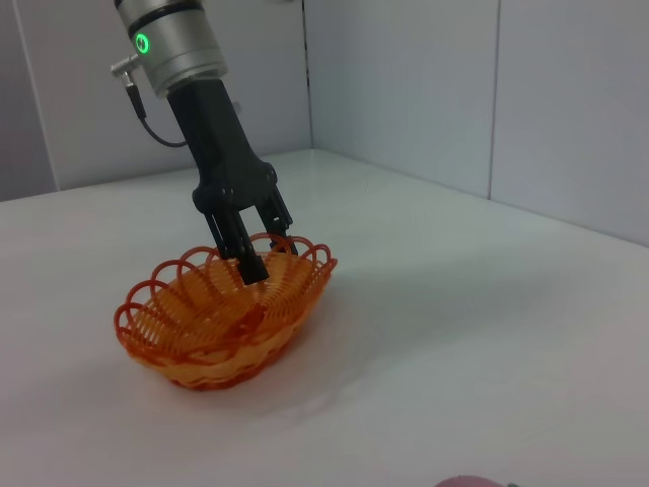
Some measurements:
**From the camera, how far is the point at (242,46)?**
93.4 cm

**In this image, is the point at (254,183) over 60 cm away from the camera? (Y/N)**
N

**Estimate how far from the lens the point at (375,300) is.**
47.4 cm

